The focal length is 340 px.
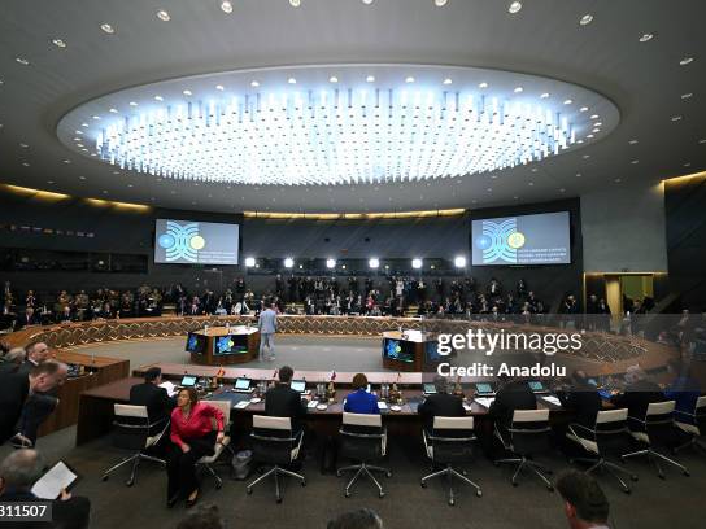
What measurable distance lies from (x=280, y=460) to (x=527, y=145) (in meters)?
8.14

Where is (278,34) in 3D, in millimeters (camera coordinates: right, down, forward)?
(-1007, -3112, 4641)

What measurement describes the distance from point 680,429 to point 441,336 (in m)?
5.47

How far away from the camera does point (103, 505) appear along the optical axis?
11.1 feet

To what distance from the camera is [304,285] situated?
1786 cm

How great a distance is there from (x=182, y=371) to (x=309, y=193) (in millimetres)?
9012

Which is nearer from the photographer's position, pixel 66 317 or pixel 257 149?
pixel 257 149

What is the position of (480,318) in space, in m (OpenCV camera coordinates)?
(4.96, 2.09, 13.38)

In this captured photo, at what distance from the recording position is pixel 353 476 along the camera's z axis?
3.97 m

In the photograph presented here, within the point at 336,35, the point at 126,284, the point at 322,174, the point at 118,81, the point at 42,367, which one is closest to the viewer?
the point at 42,367

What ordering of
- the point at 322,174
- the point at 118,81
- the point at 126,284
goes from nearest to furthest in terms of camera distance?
the point at 118,81 → the point at 322,174 → the point at 126,284

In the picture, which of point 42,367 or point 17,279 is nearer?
point 42,367

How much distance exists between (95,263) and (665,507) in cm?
1920

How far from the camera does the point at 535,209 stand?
48.0ft

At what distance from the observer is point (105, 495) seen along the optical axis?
3546 millimetres

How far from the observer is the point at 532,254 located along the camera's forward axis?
14.5 meters

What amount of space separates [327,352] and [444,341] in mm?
3652

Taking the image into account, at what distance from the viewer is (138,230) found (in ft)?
53.7

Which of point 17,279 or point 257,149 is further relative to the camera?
point 17,279

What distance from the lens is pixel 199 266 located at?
17.5 m

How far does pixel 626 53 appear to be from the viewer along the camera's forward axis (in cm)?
497

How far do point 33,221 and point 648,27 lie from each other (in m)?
19.3

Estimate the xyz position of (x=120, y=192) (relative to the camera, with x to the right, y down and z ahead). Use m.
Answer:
(-9.13, -2.82, 13.43)
